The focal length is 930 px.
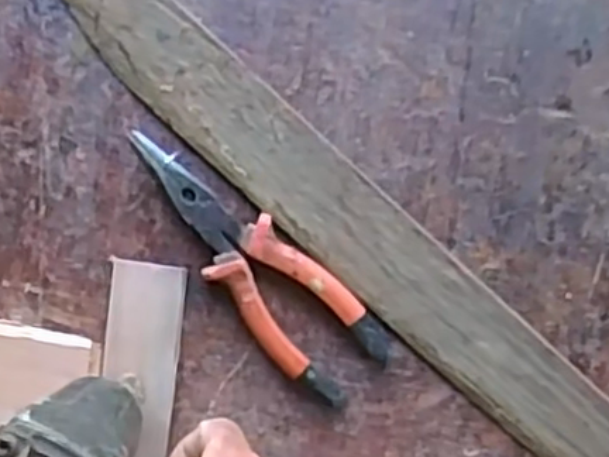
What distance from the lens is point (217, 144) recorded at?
529mm

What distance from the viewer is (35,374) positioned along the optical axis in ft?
1.701

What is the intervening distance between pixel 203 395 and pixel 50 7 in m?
0.239

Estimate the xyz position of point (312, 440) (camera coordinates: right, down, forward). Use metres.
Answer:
(0.005, 0.125, 0.536)

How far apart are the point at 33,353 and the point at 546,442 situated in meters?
0.300

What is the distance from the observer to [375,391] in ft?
1.764

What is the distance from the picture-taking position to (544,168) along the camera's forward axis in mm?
544

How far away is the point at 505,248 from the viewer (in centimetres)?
54.0

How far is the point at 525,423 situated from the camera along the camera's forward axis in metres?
0.532

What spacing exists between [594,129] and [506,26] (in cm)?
7.8

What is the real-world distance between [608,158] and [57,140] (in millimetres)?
318

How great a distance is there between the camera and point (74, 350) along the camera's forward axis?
522 mm

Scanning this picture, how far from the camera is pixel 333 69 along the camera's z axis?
0.542m

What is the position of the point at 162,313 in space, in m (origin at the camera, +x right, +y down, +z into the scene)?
(-0.081, 0.049, 0.526)

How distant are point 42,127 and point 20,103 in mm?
19

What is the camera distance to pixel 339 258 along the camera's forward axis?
532 millimetres

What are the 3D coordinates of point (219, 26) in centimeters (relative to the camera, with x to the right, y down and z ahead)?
(-4.9, -11.4, 54.0)

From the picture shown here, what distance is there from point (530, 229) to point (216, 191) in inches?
7.21
